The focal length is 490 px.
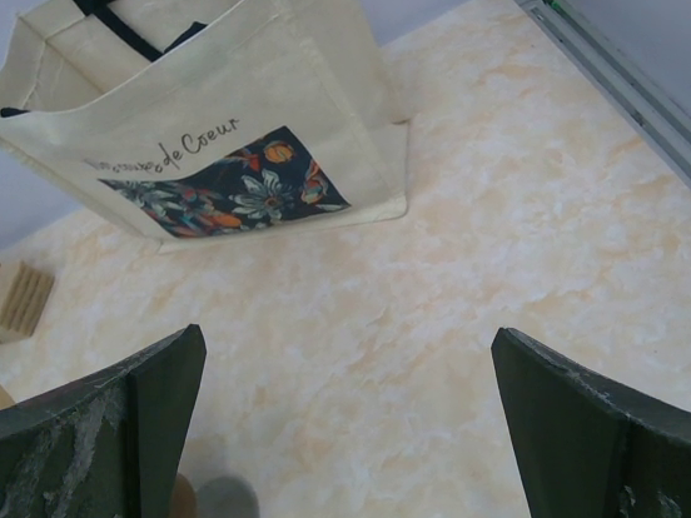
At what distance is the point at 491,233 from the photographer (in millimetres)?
463

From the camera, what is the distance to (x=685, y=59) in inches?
17.58

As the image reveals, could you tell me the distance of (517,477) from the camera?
349mm

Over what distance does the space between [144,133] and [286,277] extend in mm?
208

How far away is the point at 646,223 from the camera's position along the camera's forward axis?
0.407 m

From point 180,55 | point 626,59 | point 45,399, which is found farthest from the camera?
point 626,59

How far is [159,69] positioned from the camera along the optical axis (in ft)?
1.158

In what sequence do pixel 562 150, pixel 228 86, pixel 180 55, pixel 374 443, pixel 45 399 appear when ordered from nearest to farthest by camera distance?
1. pixel 45 399
2. pixel 180 55
3. pixel 228 86
4. pixel 374 443
5. pixel 562 150

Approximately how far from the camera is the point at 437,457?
379 mm

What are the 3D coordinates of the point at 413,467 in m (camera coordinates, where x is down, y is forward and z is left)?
(0.165, 0.382, -0.054)

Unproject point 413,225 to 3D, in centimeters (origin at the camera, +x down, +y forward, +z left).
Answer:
(-3.4, 50.5, -7.0)

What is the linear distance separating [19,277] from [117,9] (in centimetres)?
38.3

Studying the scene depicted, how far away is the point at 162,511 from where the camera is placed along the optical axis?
0.117m

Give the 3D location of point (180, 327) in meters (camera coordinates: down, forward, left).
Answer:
(0.078, 0.562, 0.187)

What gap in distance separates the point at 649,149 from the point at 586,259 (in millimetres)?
129

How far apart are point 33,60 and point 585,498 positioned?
0.589 m

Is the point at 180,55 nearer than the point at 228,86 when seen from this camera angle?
Yes

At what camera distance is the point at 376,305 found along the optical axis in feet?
1.553

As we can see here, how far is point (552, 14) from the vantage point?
0.603 m

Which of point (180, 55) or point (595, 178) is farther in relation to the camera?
point (595, 178)

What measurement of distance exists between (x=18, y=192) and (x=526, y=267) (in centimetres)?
74.0

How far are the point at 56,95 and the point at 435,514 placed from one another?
0.533 meters

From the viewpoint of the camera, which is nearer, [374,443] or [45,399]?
[45,399]
